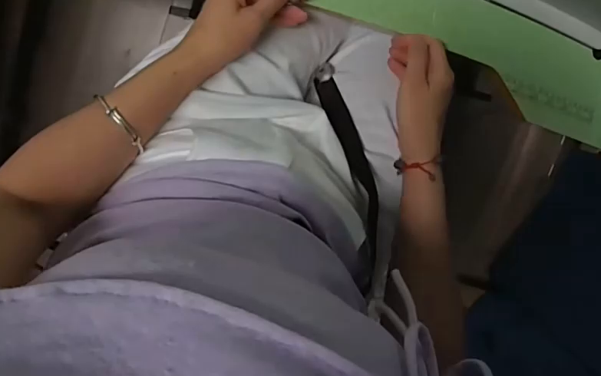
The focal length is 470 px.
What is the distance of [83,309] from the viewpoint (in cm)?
17.9

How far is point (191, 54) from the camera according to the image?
0.398 metres

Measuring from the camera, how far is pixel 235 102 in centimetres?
45.3

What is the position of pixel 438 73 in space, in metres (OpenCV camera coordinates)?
(0.137, -0.109, 0.442)

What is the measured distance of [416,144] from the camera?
0.437 m

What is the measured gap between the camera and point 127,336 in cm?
17.7

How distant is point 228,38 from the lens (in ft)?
1.337

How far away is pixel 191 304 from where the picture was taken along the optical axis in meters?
0.195

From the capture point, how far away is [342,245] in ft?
1.367

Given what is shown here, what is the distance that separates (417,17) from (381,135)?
0.434 ft

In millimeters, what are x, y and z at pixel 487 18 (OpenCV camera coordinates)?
(215, -183, 478)

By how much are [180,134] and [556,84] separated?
43.8 cm

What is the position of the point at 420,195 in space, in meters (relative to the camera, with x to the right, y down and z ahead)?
(0.110, 0.008, 0.429)

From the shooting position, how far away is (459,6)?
47.2 cm
